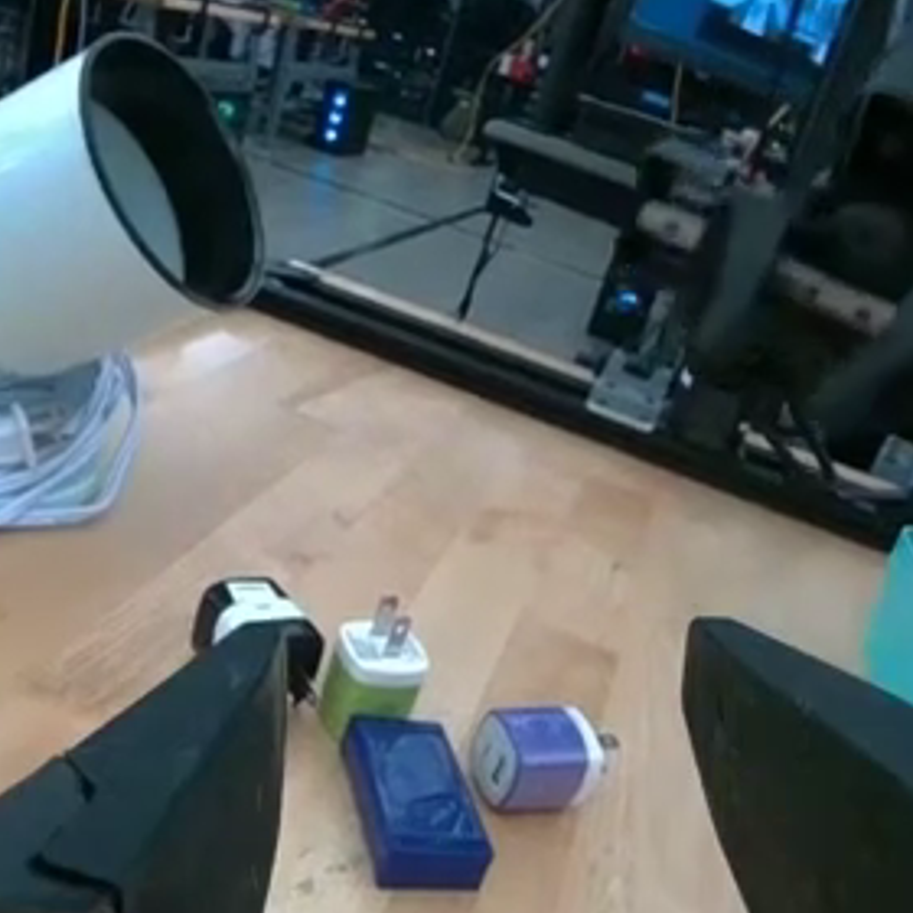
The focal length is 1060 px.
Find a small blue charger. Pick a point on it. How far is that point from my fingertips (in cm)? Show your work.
Where the fingertips would meet: at (481, 656), depth ≈ 11.0 cm
Small blue charger: at (422, 829), depth ≈ 32.1 cm
Ahead = object depth − fingertip depth = 32.1 − 11.0 = 21.1 cm
Right of the fingertips ≈ 0.2 cm
Down from the fingertips ≈ 9.0 cm
Total distance = √(ahead² + right² + down²) = √(21.1² + 0.2² + 9.0²) = 22.9 cm
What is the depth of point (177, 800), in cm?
6.9
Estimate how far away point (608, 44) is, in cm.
114.5
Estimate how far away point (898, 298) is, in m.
0.378
